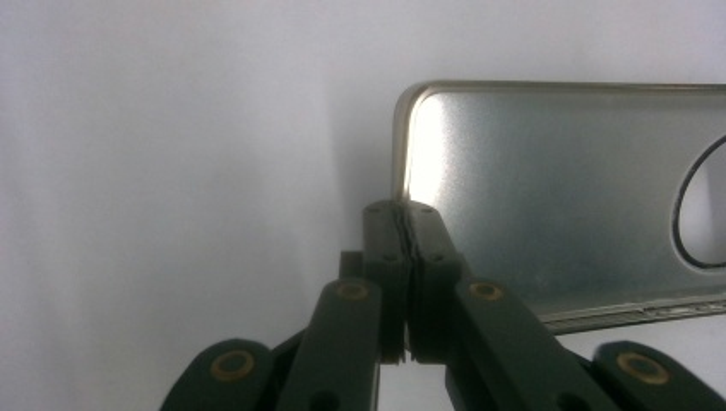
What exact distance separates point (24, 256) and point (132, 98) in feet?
0.211

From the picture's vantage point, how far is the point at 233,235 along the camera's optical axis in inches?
5.31

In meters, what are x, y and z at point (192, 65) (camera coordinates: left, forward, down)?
(0.059, 0.129, -0.049)

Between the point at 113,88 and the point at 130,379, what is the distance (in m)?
0.103

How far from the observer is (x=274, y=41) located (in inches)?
5.21

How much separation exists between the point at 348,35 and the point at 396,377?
0.433 feet

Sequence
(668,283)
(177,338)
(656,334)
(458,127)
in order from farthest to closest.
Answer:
(656,334)
(177,338)
(668,283)
(458,127)

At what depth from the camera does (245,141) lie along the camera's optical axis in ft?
0.437

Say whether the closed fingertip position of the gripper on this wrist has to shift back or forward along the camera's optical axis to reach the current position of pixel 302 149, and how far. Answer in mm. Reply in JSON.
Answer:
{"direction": "forward", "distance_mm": 24}

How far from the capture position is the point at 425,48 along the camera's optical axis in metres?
0.141

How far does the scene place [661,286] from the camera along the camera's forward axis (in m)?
0.113

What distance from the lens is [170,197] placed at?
0.131 m

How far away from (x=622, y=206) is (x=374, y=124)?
3.25 inches

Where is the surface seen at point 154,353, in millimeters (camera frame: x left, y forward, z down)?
(75, 134, 54)

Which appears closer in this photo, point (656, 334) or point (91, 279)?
point (91, 279)

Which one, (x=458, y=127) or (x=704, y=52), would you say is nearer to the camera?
(x=458, y=127)

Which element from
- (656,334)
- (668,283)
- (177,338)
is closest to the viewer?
(668,283)

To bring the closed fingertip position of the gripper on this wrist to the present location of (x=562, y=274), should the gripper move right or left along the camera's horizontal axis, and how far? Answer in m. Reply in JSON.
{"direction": "right", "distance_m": 0.045}

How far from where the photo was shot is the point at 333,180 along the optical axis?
139mm

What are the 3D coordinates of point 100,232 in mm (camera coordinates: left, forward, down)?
(91, 128, 9)

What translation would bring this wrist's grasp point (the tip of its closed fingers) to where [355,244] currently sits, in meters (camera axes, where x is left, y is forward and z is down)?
(0.012, 0.029, 0.008)

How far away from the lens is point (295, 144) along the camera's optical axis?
0.446 ft

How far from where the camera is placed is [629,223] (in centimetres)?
9.9

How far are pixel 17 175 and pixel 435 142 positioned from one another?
13.6cm

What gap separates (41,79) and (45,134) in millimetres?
18

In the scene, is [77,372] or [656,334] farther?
[656,334]

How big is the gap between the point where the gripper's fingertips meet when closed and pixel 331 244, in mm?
35
